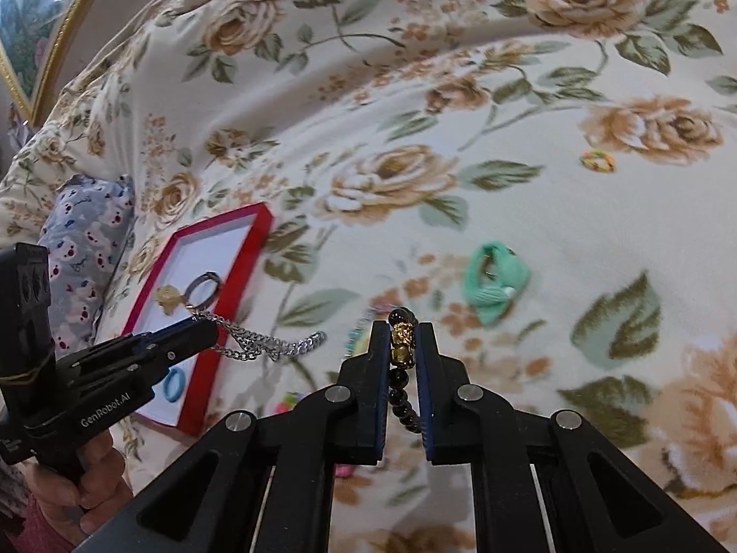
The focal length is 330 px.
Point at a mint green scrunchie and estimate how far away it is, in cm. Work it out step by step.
Location: (490, 298)
Endpoints: (468, 304), (515, 255)
Apparent size = sqrt((515 - 468)^2 + (304 - 255)^2) = 68 px
Actual size ≈ 4.2 cm
Depth = focal length * actual size / apparent size = 330 * 4.2 / 68 = 20.4 cm
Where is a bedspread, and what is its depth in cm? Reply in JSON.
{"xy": [577, 77], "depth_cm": 31.1}
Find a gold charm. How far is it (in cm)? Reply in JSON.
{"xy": [168, 298], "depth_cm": 34.3}
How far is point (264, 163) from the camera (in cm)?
50.4
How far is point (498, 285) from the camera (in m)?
0.19
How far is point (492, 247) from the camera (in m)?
0.21
